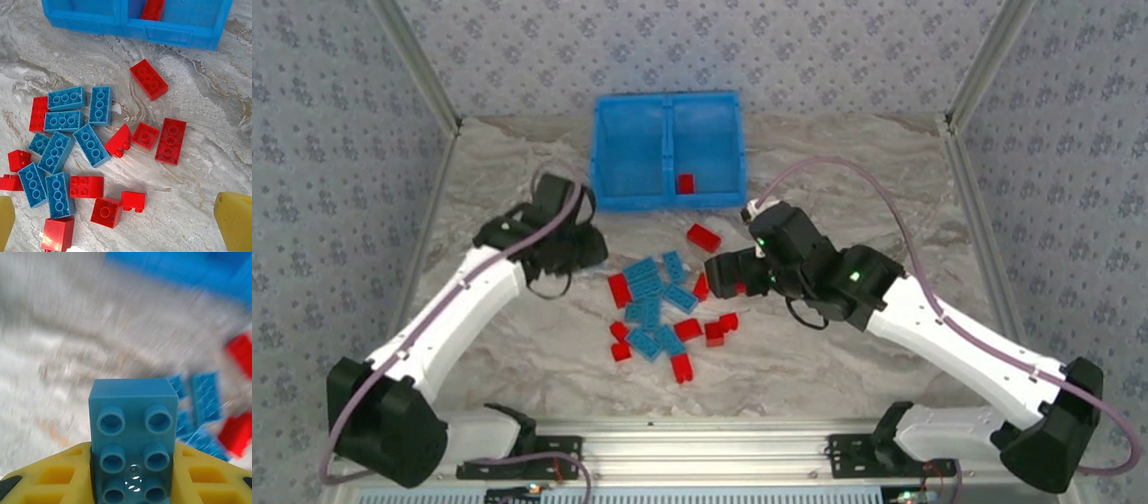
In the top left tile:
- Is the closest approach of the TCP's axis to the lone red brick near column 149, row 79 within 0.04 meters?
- No.
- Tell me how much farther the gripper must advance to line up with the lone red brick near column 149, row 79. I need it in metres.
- 0.260 meters.
